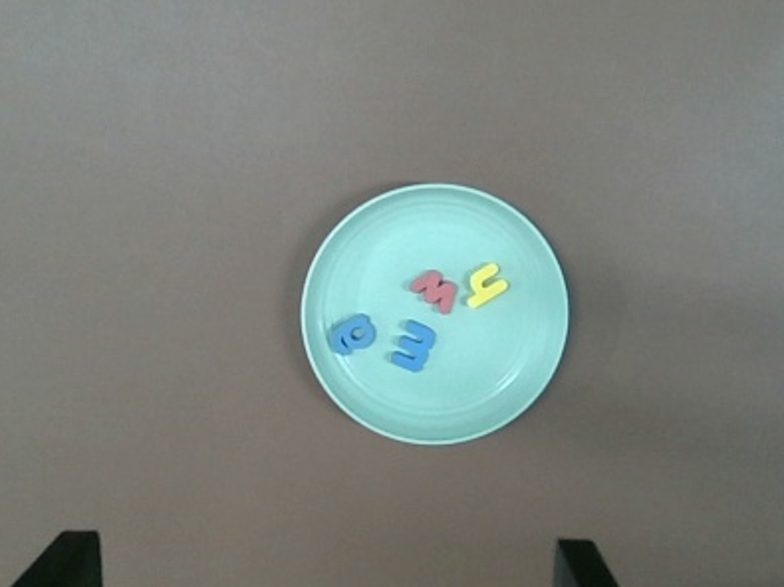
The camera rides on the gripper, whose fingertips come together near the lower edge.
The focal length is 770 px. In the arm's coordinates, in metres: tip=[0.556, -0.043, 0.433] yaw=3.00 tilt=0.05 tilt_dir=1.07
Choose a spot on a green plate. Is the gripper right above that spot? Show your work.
Green plate: at (511, 379)
Spot straight below the gripper: (374, 291)
Gap right in the picture ≈ 0.105 m
Gap up in the picture ≈ -0.070 m
Picture right, in the arm's axes = (cos(yaw), sin(yaw)) = (cos(3.00), sin(3.00)) = (-0.990, 0.141)
Picture up, in the arm's axes = (-sin(yaw), cos(yaw)) = (-0.141, -0.990)
Move = gap right × picture right + gap up × picture up = 0.105 × (-0.990, 0.141) + (-0.070) × (-0.141, -0.990) = (-0.094, 0.084) m
Goal = tip + move = (0.556, -0.043) + (-0.094, 0.084) = (0.462, 0.041) m
Length of the move = √((-0.094)² + 0.084²) = 0.126 m
Lined up (within 0.02 m)? 0.126 ≥ 0.02, so no
